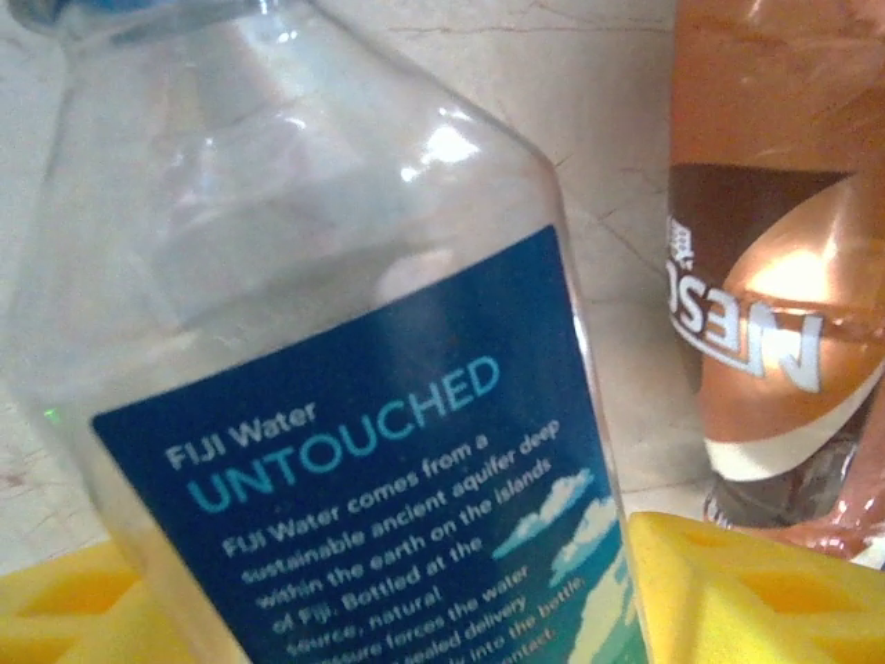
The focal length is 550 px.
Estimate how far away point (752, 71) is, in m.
0.065
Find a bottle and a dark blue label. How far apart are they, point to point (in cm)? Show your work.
Bottle: pixel (342, 324), depth ≈ 4.5 cm
Dark blue label: pixel (379, 491), depth ≈ 4.9 cm
Difference across the image ≈ 1.5 cm
Depth difference = 4.9 - 4.5 = 0.4 cm
Distance = sqrt(difference across the image^2 + depth difference^2) = sqrt(1.5^2 + 0.4^2) = 1.6 cm
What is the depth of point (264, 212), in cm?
8.0
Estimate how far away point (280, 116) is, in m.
0.082
